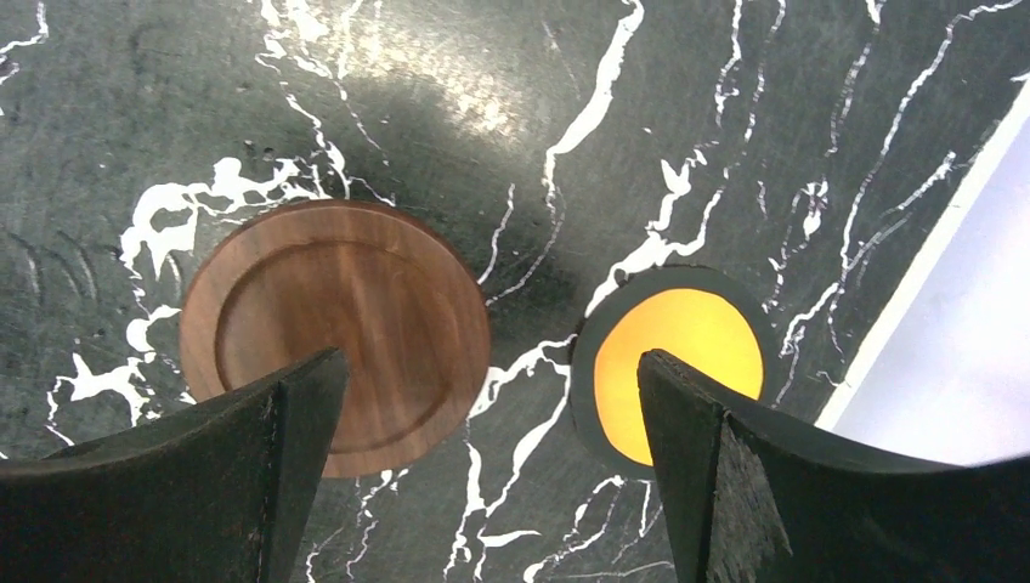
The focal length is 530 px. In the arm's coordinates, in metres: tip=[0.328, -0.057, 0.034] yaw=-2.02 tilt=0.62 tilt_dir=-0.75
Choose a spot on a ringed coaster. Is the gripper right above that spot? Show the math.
Ringed coaster: pixel (680, 310)
Where the gripper would land: (477, 334)
Offset right in the picture ~ 0.072 m
Offset up in the picture ~ 0.002 m
Picture right, in the arm's axes = (cos(yaw), sin(yaw)) = (cos(-2.02), sin(-2.02)) = (-0.434, -0.901)
Picture up, in the arm's axes = (-sin(yaw), cos(yaw)) = (0.901, -0.434)
Move = offset right * picture right + offset up * picture up = 0.072 * (-0.434, -0.901) + 0.002 * (0.901, -0.434) = (-0.029, -0.066) m
New position = tip + move = (0.328, -0.057) + (-0.029, -0.066) = (0.299, -0.123) m
Distance to move = sqrt((-0.029)**2 + (-0.066)**2) = 0.072 m
Lined up (within 0.02 m)? 0.072 >= 0.02, so no
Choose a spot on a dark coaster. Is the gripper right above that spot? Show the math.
Dark coaster: pixel (334, 273)
Where the gripper would land: (477, 334)
Offset right in the picture ~ -0.041 m
Offset up in the picture ~ 0.023 m
Picture right, in the arm's axes = (cos(yaw), sin(yaw)) = (cos(-2.02), sin(-2.02)) = (-0.434, -0.901)
Picture up, in the arm's axes = (-sin(yaw), cos(yaw)) = (0.901, -0.434)
Move = offset right * picture right + offset up * picture up = -0.041 * (-0.434, -0.901) + 0.023 * (0.901, -0.434) = (0.039, 0.027) m
New position = tip + move = (0.328, -0.057) + (0.039, 0.027) = (0.367, -0.030) m
Distance to move = sqrt(0.039**2 + 0.027**2) = 0.047 m
Lined up (within 0.02 m)? 0.047 >= 0.02, so no
